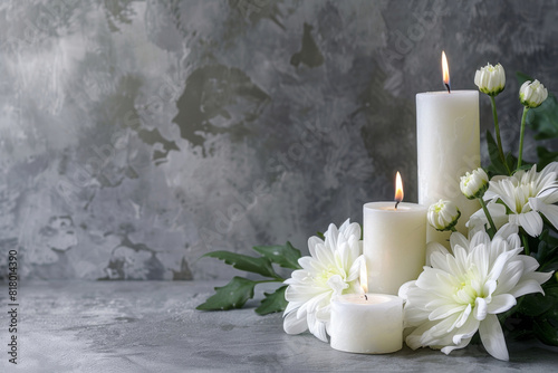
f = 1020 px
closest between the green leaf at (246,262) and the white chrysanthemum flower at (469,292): white chrysanthemum flower
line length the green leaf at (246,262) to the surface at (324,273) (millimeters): 146
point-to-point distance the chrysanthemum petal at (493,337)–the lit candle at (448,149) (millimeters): 199
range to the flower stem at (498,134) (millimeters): 1069
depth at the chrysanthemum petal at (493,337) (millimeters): 971
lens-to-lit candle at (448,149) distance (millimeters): 1045
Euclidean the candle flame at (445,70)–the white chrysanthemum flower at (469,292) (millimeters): 236
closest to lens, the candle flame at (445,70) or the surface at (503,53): candle flame at (445,70)
